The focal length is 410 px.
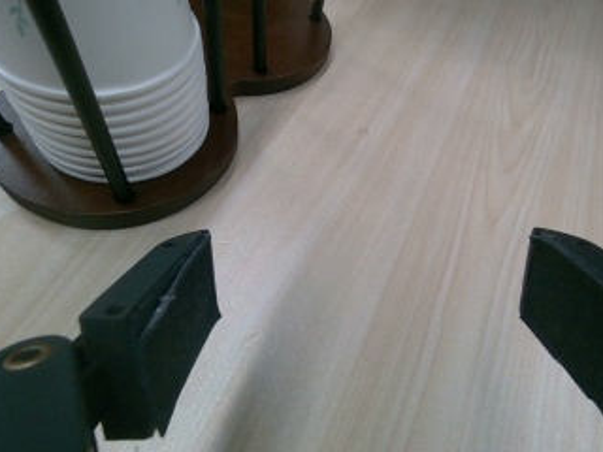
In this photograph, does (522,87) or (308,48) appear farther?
(522,87)

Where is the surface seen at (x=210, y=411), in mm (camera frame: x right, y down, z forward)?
(-31, 63, 140)

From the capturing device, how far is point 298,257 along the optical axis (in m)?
0.175

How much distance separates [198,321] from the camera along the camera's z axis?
0.307 feet

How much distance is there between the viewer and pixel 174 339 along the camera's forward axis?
79 millimetres

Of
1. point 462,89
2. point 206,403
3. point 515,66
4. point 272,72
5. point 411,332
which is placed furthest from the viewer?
point 515,66

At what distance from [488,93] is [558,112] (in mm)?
47

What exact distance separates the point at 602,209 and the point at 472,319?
0.111m

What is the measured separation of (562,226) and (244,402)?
0.175 metres

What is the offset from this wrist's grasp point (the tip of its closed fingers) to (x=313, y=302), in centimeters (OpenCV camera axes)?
(-1.2, 2.3, 5.2)

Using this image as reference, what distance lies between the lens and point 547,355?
6.36 inches

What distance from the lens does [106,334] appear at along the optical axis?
66 mm

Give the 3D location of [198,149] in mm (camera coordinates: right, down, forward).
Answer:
(-46, -34, 187)

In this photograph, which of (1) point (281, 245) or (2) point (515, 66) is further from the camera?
(2) point (515, 66)

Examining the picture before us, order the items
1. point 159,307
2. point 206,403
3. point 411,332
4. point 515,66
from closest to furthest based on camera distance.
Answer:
point 159,307, point 206,403, point 411,332, point 515,66

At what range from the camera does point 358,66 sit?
251mm

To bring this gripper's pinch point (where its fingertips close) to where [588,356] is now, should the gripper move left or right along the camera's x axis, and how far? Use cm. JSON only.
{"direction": "right", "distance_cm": 3.6}

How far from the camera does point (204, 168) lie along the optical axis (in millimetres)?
182

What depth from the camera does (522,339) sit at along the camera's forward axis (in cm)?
16.4

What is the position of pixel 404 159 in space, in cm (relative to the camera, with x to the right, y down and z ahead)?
(5.4, -3.5, 21.3)

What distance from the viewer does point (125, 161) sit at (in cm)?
16.2

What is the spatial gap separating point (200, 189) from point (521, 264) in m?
0.150

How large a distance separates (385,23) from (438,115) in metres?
0.093

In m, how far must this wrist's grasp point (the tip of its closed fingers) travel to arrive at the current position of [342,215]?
0.077

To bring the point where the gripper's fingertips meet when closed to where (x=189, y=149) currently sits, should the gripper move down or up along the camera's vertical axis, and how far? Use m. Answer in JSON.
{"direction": "up", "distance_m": 0.040}

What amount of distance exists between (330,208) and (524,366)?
0.346ft

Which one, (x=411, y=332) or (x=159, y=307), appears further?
(x=411, y=332)
